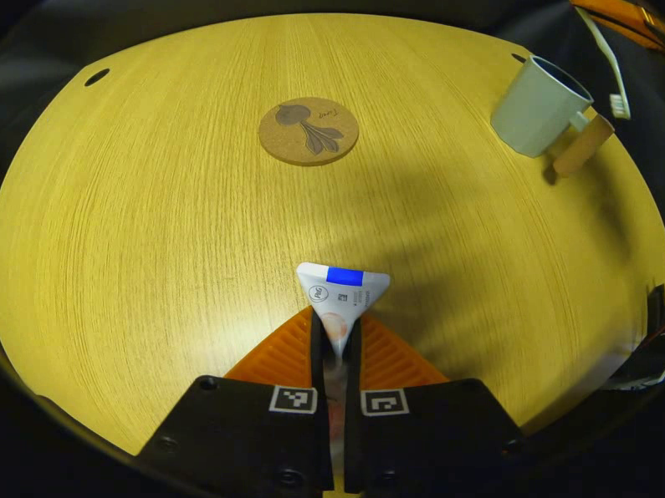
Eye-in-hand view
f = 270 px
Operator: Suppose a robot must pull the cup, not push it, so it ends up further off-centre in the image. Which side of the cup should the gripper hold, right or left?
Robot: Right.
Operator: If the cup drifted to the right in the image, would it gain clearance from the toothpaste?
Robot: Yes.
